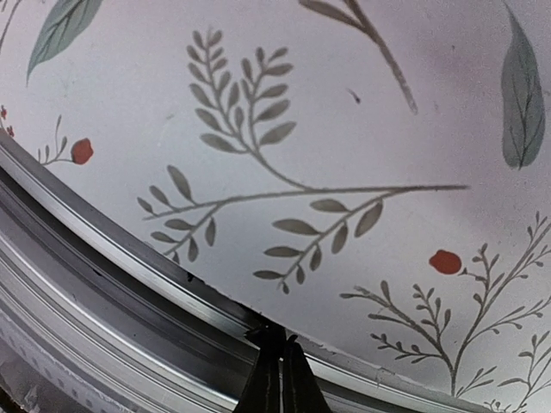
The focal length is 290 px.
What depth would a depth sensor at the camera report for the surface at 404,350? 0.07 m.
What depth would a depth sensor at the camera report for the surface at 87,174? 0.06 m.
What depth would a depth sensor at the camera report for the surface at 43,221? 0.09 m.
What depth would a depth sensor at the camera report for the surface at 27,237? 0.08 m.
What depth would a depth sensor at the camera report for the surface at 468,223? 0.05 m.
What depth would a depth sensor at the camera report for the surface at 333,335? 0.07 m.
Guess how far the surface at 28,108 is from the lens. 0.06 m.
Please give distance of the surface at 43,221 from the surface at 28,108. 0.06 m.
